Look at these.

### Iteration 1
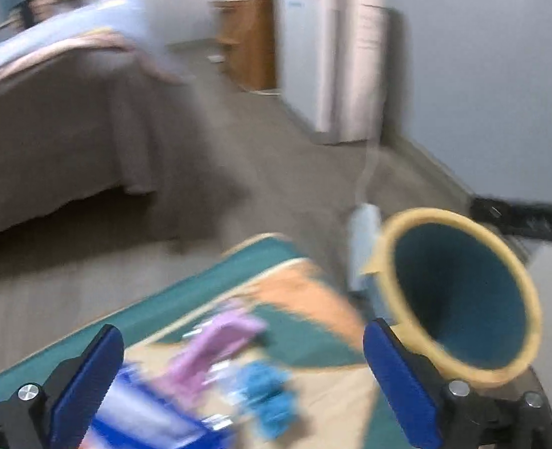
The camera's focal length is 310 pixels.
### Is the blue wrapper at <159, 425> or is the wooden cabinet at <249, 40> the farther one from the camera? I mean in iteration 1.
The wooden cabinet is deeper.

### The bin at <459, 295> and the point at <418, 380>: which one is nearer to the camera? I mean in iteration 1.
The point at <418, 380>, it seems.


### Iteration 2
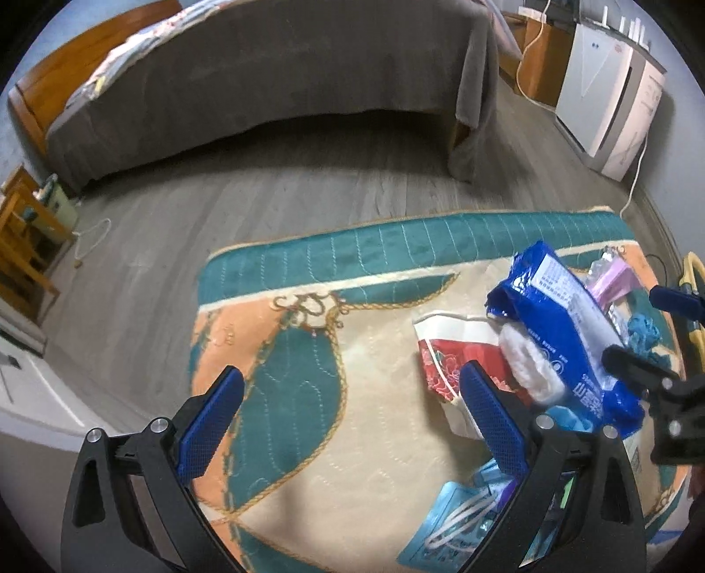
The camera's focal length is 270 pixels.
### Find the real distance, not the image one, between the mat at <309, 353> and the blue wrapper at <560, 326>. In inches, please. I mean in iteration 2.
About 6.3 in.


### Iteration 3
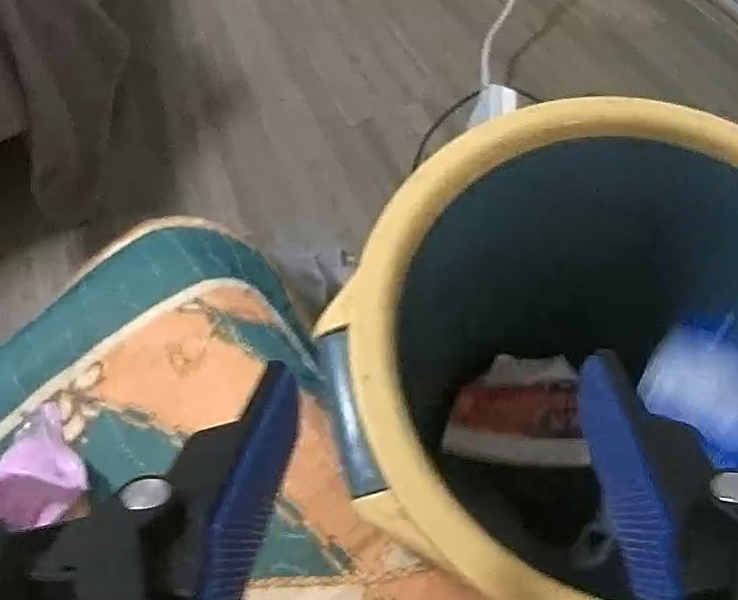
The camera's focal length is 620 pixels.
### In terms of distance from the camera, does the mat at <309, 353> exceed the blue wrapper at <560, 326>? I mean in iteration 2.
Yes


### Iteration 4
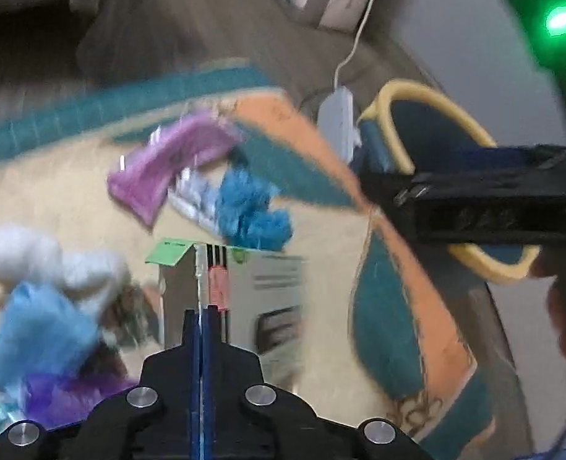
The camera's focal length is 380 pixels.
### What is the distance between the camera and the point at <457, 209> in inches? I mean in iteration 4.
Looks like 5.1 in.

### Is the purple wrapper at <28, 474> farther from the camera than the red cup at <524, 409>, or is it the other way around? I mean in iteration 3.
Probably the red cup.

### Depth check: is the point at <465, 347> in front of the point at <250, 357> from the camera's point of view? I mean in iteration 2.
Yes

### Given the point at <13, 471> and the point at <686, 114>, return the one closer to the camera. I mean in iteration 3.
The point at <13, 471>, by the look of it.

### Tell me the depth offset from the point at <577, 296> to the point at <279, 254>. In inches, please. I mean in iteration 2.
The gap is 3.5 in.

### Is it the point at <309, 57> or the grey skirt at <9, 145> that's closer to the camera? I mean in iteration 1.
I'd say the grey skirt at <9, 145>.

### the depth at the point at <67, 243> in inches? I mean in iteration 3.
Its depth is about 25.7 in.

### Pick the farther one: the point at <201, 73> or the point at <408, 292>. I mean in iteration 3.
The point at <201, 73> is further away.

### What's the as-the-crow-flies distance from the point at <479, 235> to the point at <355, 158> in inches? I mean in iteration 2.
My estimate is 21.2 in.

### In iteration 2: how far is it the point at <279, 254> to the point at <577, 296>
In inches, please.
It comes to 8.5 in.

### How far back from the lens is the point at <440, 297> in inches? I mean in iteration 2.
Looks like 7.5 in.

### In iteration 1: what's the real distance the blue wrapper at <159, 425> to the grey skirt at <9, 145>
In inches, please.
Just about 26.2 in.

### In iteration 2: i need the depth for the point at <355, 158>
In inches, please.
Depth: 25.4 in.

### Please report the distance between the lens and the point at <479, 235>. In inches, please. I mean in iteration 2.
Depth: 8.1 in.

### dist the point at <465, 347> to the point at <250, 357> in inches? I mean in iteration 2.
Somewhere around 5.6 in.

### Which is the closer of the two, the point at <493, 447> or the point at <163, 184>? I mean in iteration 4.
Pretty sure it's the point at <163, 184>.

